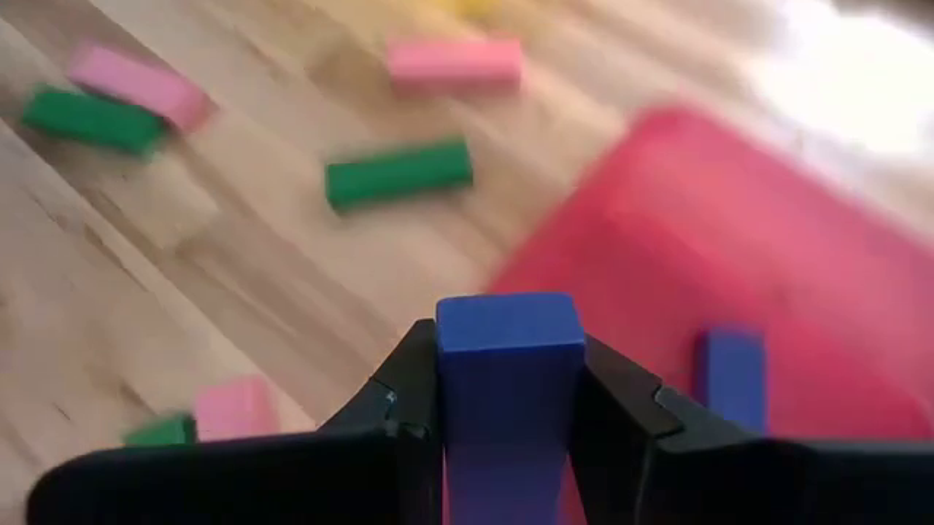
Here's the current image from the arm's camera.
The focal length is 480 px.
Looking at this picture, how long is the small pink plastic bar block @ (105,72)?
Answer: 0.081 m
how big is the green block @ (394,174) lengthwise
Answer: 0.073 m
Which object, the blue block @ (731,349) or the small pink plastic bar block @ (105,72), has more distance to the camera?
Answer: the small pink plastic bar block
